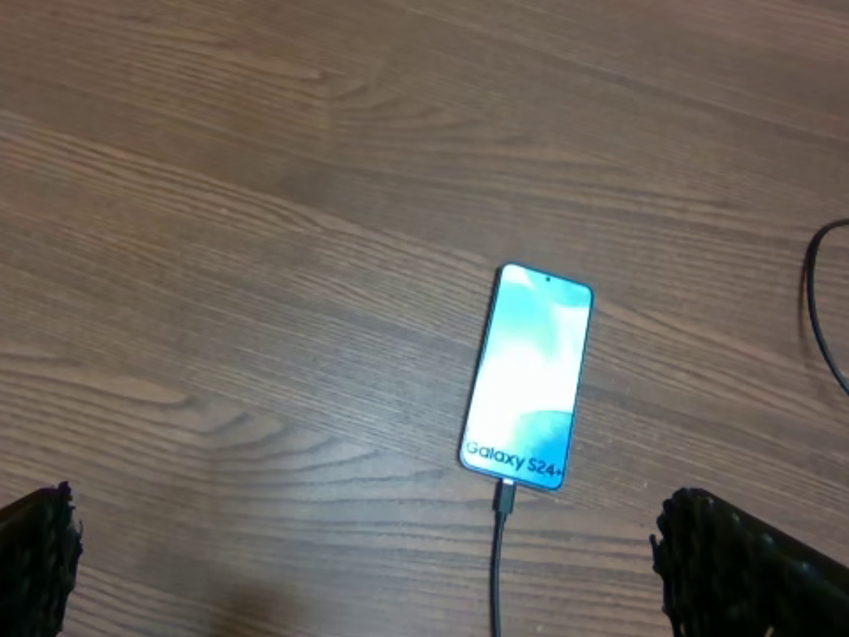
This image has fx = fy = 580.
Planning a pinch grasp on the slim blue-screen smartphone: how wide is it?
~7.4 centimetres
Compute the real length of the slim blue-screen smartphone.
~15.4 centimetres
How far from the camera would you say the slim blue-screen smartphone is?
~41.7 centimetres
